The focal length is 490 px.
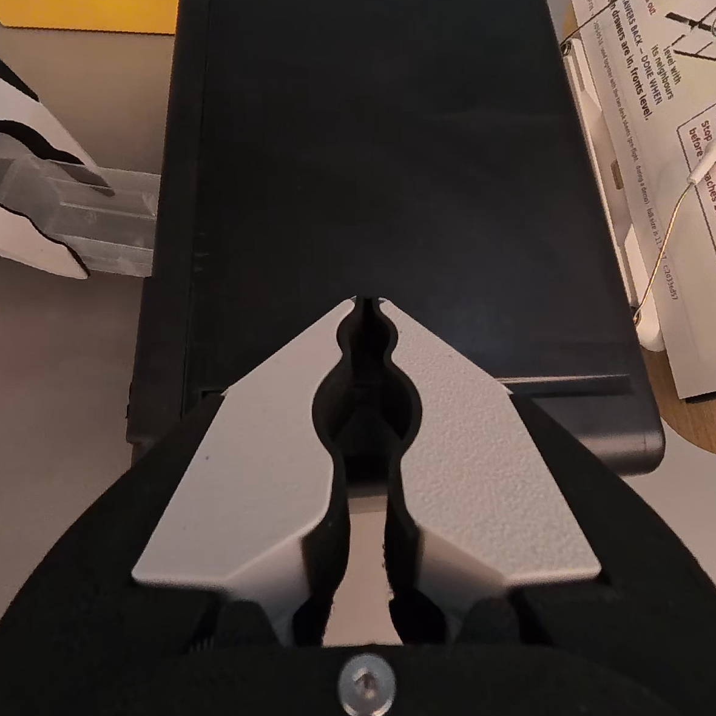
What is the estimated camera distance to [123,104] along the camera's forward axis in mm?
439

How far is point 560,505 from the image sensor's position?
2.89 inches

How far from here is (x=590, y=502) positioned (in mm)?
74

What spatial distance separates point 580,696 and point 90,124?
51.6 centimetres

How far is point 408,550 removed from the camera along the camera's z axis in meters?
0.07

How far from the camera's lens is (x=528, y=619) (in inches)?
2.38

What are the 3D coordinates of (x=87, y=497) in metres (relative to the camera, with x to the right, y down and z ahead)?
(-0.178, 0.091, 0.332)

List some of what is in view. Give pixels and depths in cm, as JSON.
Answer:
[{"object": "black cabinet", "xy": [397, 141], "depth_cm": 18.0}]

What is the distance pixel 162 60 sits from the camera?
0.46 meters

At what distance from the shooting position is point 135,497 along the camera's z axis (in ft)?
0.25

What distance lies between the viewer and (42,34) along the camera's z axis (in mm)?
458

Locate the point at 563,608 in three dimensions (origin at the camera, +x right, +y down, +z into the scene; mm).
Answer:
(26, 31, 61)
